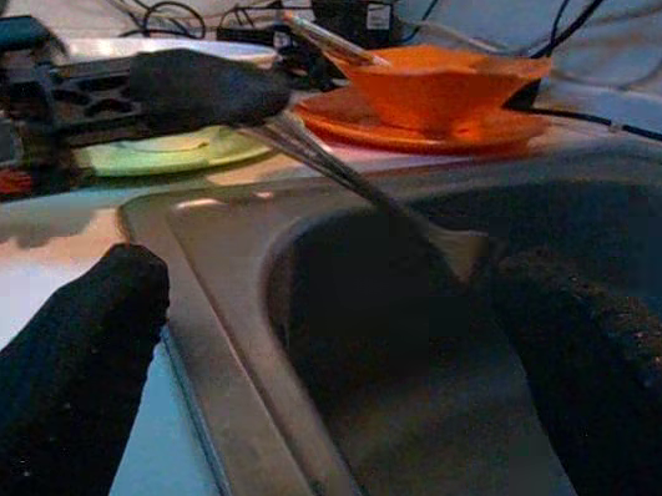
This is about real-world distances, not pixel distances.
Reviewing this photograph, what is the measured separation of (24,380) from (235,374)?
0.272 ft

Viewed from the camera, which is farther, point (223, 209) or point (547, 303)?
point (223, 209)

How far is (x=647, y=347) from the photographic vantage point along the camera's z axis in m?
0.07

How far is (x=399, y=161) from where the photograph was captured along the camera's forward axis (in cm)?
36.5

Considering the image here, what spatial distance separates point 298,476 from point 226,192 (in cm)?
18.9

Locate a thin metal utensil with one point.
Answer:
[359, 181]

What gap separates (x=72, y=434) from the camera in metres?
0.06

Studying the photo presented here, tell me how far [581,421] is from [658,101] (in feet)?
1.57

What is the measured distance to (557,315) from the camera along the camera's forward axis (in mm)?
83

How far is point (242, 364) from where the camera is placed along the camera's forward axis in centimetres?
14.3

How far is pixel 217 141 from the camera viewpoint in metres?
0.34

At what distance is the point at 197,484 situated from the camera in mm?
115

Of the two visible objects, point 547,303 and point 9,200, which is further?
point 9,200

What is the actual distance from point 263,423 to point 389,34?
2.326ft

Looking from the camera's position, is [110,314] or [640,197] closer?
[110,314]

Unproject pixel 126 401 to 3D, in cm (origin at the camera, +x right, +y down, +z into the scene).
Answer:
(-3.2, 2.4, 7.8)

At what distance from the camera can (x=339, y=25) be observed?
0.70 metres

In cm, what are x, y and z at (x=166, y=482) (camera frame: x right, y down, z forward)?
(-3.8, 5.4, 11.5)
